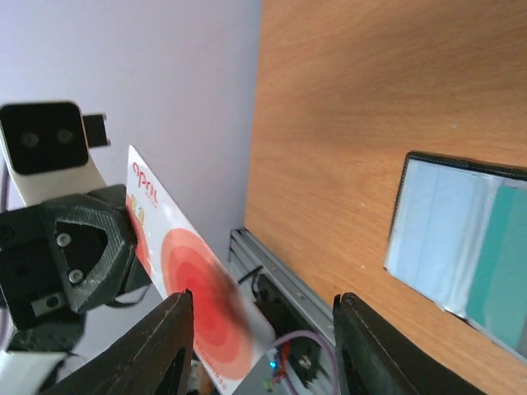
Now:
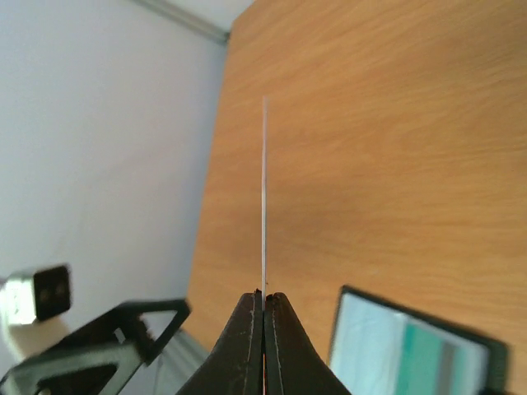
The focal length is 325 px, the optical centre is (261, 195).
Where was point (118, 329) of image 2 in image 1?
hidden
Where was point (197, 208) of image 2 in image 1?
[253, 103]
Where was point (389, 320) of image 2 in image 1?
[471, 187]
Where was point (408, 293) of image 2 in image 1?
[508, 145]
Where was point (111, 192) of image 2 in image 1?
[160, 91]
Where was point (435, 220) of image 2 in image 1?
out of view
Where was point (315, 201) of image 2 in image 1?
[376, 49]
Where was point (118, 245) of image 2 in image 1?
[176, 146]
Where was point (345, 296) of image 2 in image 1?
[412, 166]
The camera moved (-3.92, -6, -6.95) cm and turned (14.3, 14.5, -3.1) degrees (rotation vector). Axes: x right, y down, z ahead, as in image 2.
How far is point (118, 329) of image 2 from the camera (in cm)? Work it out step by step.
Match in image 1: hidden, so can't triangulate
Depth: about 31.0 cm
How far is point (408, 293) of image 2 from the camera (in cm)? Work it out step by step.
Match in image 1: (508, 145)
Lens distortion: small
Without the rotation = (508, 145) rotated by (-14.3, -14.5, 3.1) degrees = (397, 238)
Disparity in y = 238 - 293 = -55 px
Pixels from centre = 238 - 195 = 43 px
Depth = (focal length * move down - pixels from centre * move ahead) / disparity = (325 * (-6) - 43 * (-6.95)) / (-55) = (-1950 - (-298.85)) / (-55) = -1651.15 / (-55) = 30.0 cm
